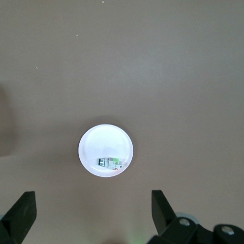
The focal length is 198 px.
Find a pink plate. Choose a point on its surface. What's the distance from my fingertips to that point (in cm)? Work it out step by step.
Where the fingertips would meet: pixel (93, 194), depth ≈ 16.4 cm
Pink plate: pixel (90, 147), depth ≈ 67.4 cm
Ahead = object depth - fingertip depth = 67.4 - 16.4 = 51.0 cm
Right of the fingertips ≈ -4.4 cm
Down from the fingertips ≈ 2.5 cm
Total distance = √(ahead² + right² + down²) = √(51.0² + (-4.4)² + 2.5²) = 51.3 cm
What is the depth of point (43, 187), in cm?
70.6
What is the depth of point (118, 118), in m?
0.66
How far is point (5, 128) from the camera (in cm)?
67.5
